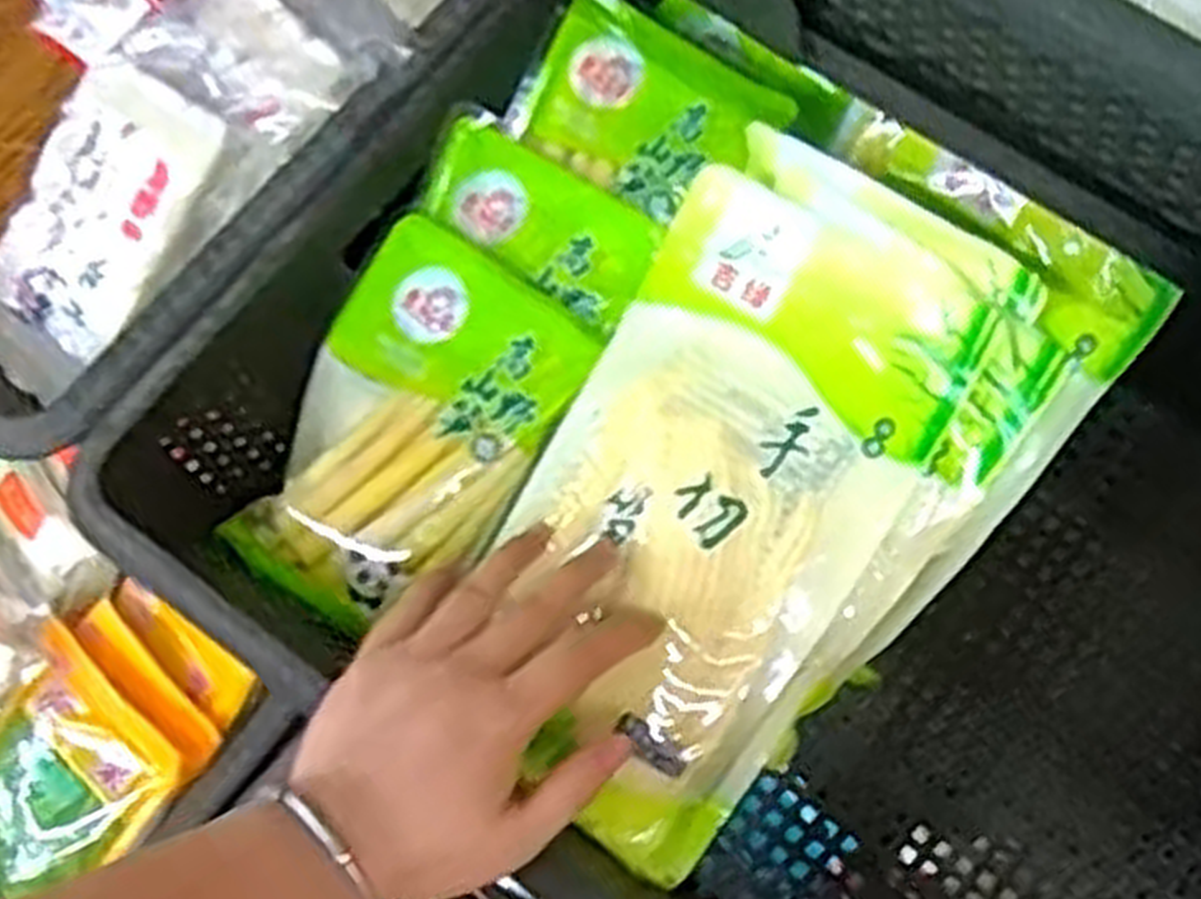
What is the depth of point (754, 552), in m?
0.509
